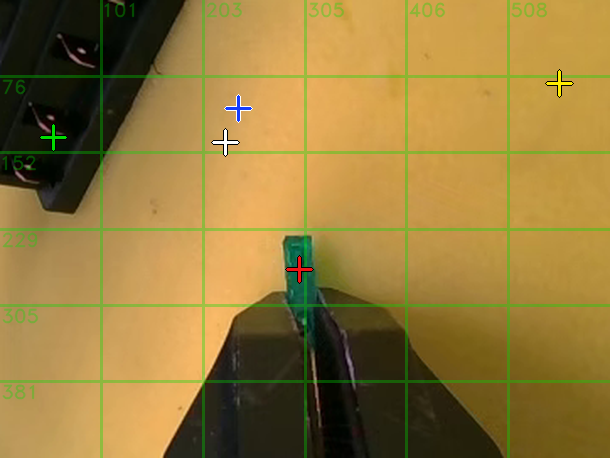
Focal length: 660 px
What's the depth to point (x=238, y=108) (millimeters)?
118 mm

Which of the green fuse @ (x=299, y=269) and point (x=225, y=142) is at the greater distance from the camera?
point (x=225, y=142)

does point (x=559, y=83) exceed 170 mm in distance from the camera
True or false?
false

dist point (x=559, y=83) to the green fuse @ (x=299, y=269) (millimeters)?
43 mm

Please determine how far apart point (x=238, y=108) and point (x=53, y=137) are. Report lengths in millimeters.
52 mm

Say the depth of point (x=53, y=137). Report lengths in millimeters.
145 mm

